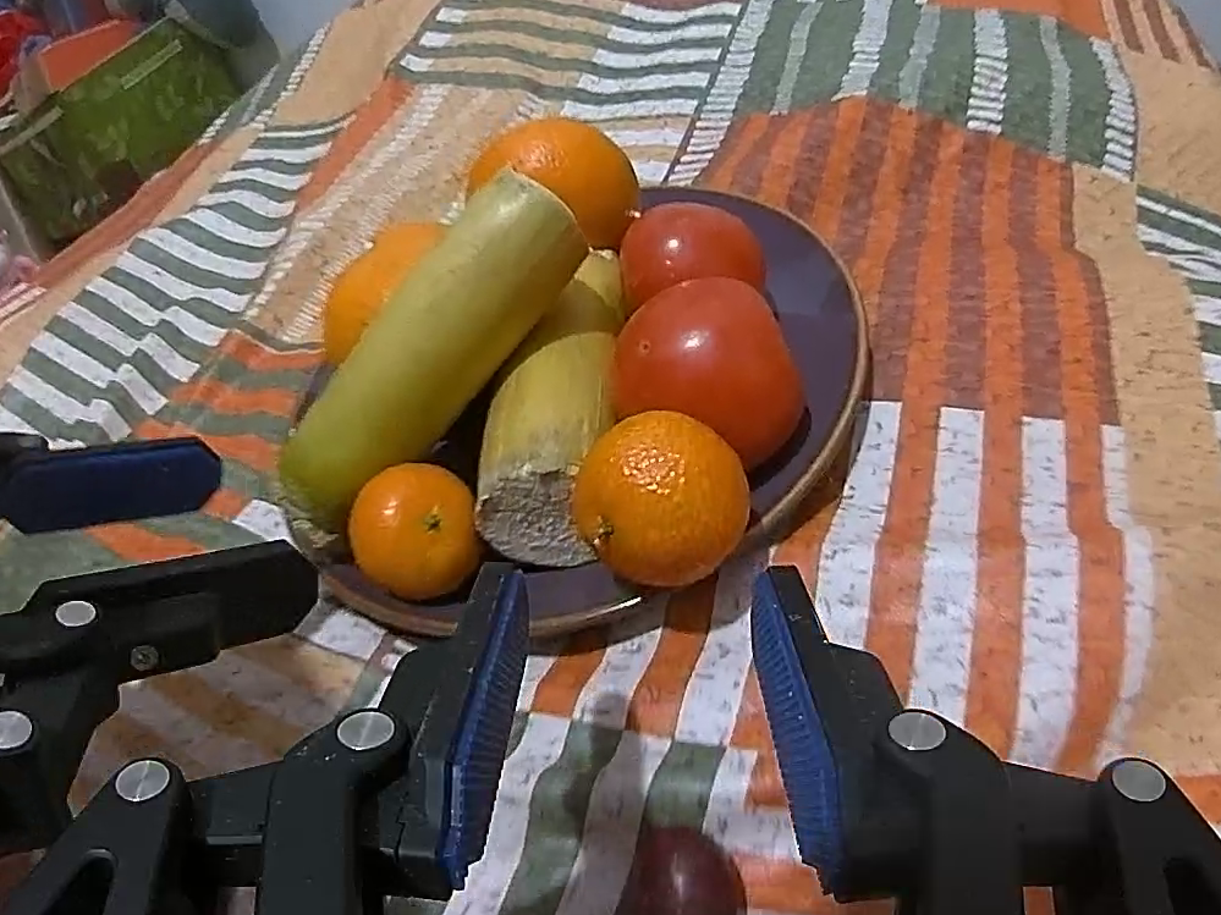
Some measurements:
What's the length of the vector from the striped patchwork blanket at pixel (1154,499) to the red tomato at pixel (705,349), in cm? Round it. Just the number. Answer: 13
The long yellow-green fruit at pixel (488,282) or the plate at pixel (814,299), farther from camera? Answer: plate
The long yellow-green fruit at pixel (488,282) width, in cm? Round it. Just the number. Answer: 3
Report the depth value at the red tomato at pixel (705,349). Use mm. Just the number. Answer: 174
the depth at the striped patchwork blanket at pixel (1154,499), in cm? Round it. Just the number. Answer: 16
